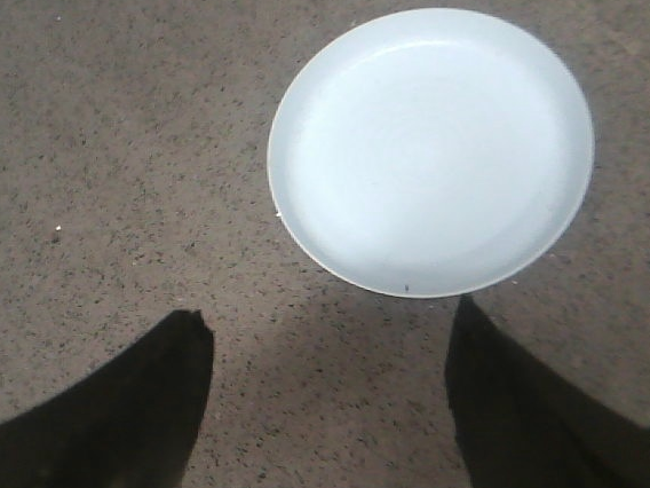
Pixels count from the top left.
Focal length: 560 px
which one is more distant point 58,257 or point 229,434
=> Point 58,257
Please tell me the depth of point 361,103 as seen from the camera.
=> 355mm
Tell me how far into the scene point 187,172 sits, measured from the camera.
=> 369mm
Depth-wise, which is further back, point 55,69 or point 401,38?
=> Point 55,69
